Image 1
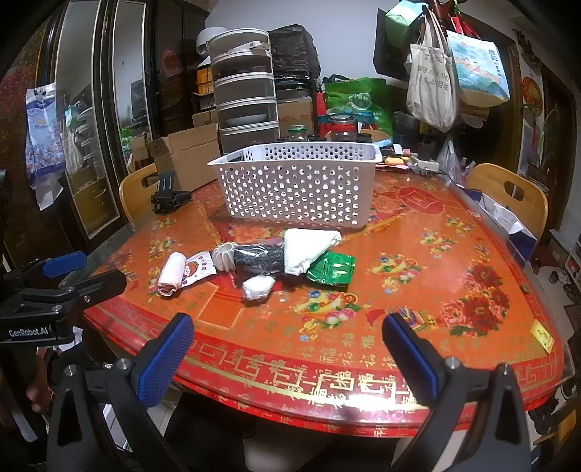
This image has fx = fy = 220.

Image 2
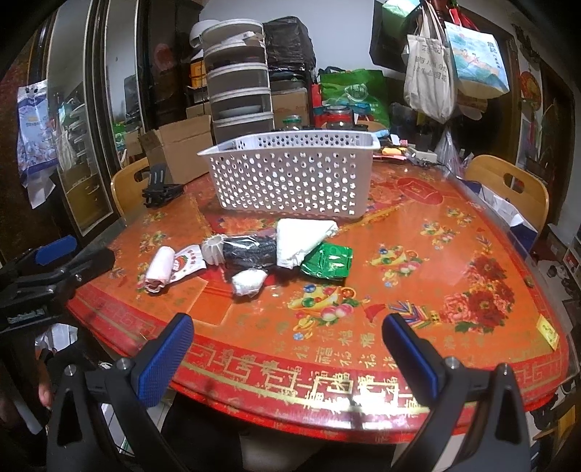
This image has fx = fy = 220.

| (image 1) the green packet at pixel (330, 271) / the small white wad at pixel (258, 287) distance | 9 cm |
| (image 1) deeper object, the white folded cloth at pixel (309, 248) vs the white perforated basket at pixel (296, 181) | The white perforated basket |
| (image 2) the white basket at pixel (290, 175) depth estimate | 32 cm |
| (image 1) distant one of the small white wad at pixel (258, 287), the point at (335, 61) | The point at (335, 61) |
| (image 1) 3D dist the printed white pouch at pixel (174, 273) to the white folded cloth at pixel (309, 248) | 18 cm |
